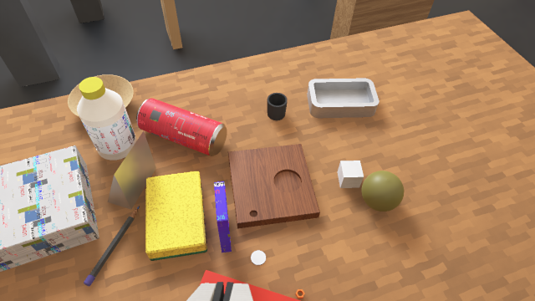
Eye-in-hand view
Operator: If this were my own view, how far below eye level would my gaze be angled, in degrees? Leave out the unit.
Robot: 52
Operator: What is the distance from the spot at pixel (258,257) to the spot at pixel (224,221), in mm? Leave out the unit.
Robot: 93
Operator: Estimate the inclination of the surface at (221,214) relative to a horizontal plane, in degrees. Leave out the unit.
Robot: 0
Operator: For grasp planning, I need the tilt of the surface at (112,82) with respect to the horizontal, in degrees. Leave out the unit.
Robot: 43
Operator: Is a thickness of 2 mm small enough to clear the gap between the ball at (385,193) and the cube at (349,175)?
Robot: yes
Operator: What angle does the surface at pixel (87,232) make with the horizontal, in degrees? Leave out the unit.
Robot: 90
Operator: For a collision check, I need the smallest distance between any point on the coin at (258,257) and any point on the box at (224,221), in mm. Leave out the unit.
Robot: 26
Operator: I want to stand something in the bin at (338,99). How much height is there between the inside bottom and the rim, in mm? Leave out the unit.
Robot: 18
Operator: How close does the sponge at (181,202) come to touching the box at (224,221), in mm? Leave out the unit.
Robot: 18
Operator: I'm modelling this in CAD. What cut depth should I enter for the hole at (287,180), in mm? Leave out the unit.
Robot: 6
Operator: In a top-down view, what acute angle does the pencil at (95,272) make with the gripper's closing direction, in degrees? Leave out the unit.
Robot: 70
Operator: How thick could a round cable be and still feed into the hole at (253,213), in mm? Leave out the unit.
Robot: 11
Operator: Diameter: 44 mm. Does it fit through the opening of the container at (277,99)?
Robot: no
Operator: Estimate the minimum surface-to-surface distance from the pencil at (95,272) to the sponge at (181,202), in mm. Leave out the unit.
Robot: 13
